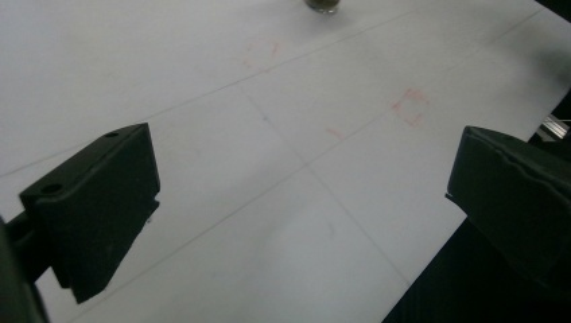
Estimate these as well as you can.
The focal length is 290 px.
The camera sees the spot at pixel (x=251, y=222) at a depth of 7 inches.
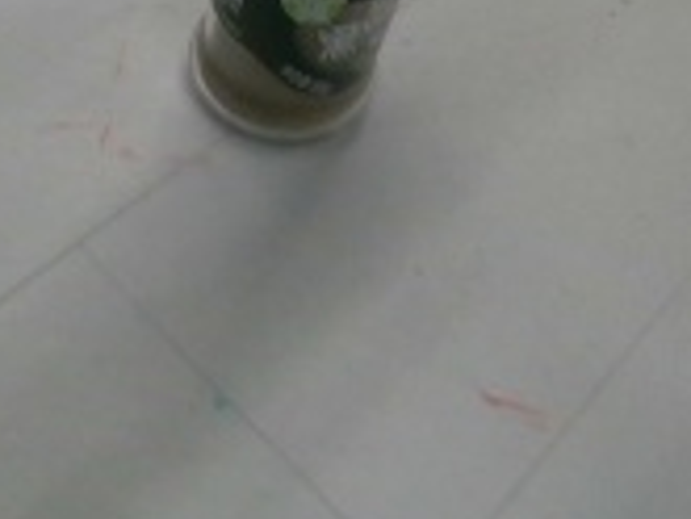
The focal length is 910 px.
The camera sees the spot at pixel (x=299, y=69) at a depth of 7 inches.
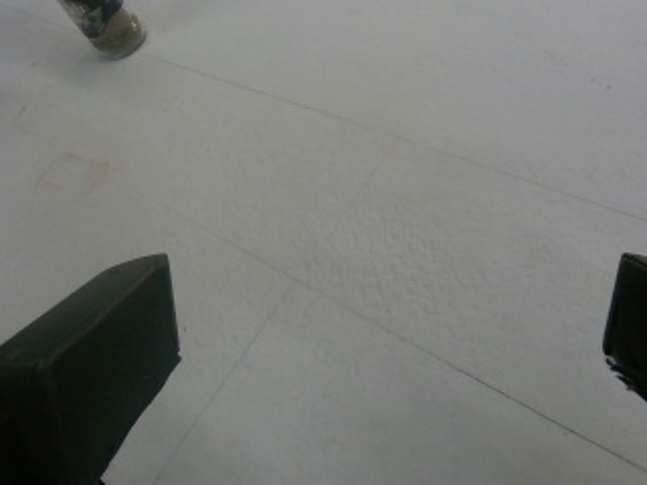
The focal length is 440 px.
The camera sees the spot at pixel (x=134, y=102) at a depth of 12 inches.
